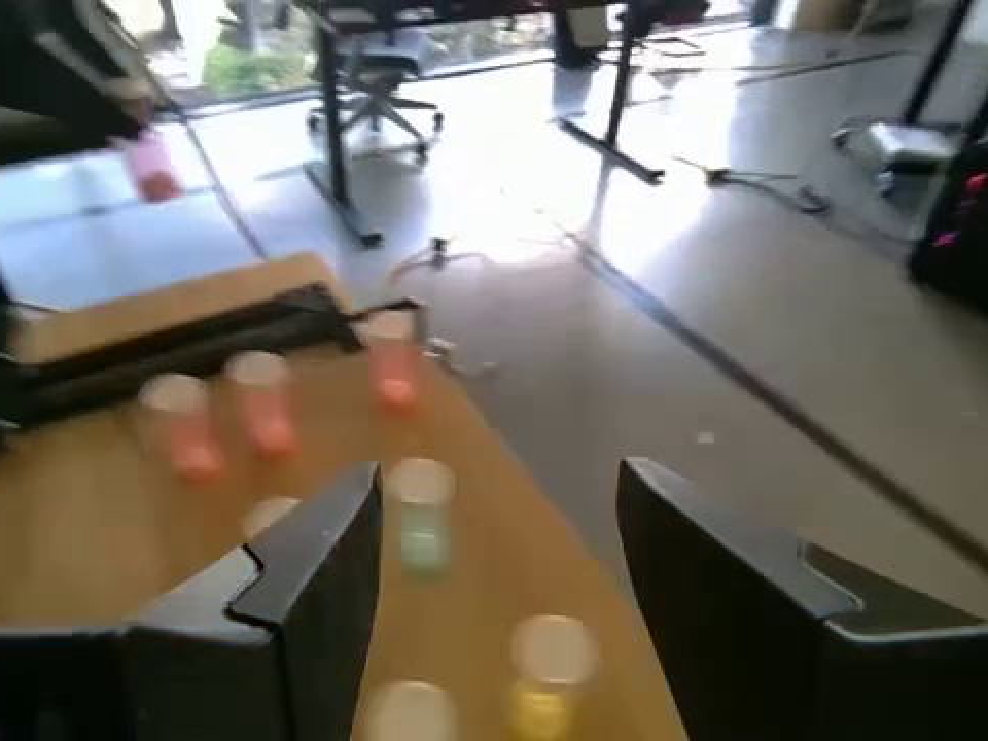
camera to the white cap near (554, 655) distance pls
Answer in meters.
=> 0.239 meters
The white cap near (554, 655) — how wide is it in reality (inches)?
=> 1.2 inches
